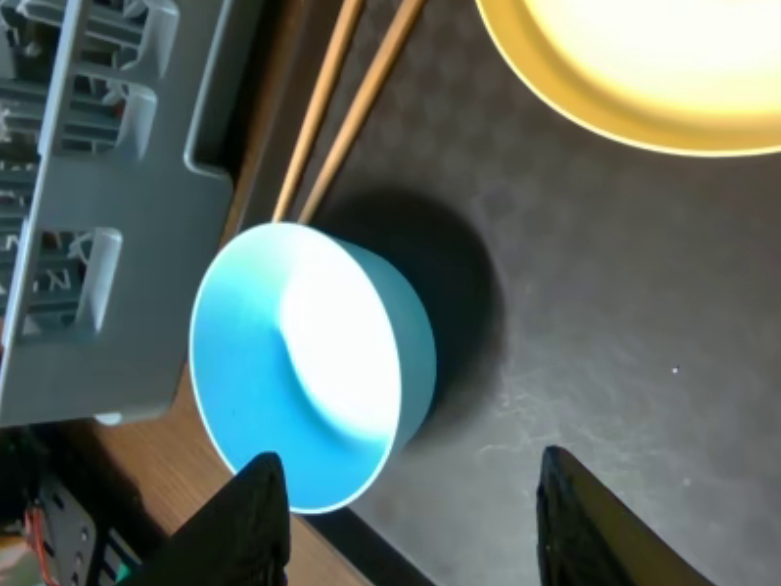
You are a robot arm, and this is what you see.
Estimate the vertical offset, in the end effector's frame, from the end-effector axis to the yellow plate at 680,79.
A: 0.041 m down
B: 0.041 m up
B

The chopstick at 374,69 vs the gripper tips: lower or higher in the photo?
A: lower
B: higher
B

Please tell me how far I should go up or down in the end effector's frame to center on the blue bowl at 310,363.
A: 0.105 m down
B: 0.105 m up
A

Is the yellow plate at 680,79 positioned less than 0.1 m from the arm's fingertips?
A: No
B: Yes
A

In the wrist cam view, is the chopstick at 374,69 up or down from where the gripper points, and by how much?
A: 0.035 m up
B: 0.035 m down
A

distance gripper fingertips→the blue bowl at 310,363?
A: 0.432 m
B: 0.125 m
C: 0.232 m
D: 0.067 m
C

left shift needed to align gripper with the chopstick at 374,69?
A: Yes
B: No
A

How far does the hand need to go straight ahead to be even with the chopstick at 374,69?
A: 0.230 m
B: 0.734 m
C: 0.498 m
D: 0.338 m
A

